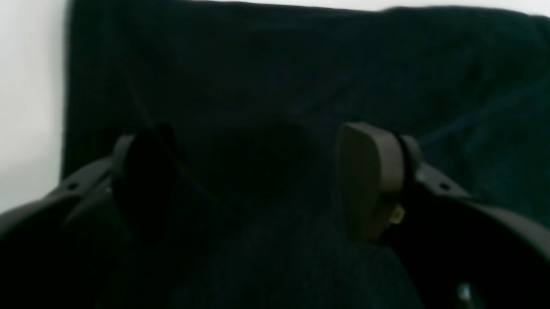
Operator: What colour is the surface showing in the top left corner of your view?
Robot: White or pale grey
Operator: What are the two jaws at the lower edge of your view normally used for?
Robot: They are used for gripping and holding objects.
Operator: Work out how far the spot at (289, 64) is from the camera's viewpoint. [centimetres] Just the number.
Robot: 13.9
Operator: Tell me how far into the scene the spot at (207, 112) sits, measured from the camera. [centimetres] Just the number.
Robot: 12.9
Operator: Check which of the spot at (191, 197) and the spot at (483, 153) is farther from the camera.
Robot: spot at (483, 153)
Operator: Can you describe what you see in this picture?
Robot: Two dark gripper fingers are over a dark, slightly creased piece of fabric that fills most of the view, with a pale surface showing at the top and left edges.
